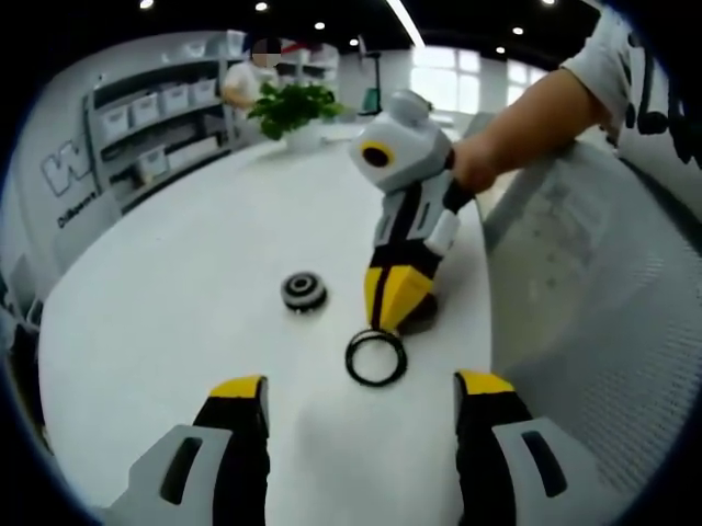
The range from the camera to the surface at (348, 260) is 10.6 in.
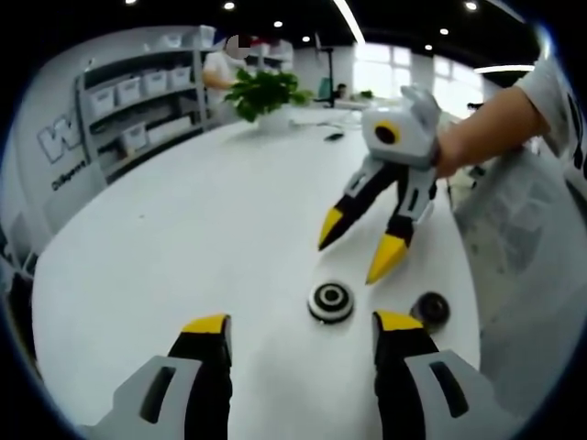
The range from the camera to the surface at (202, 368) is 2.2 in.
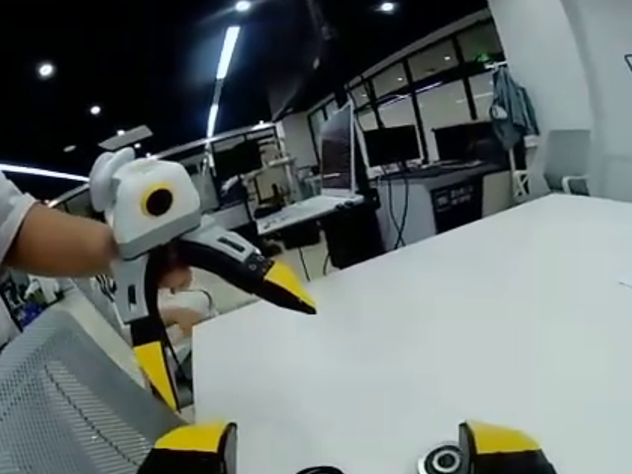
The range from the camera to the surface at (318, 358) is 14.3 in.
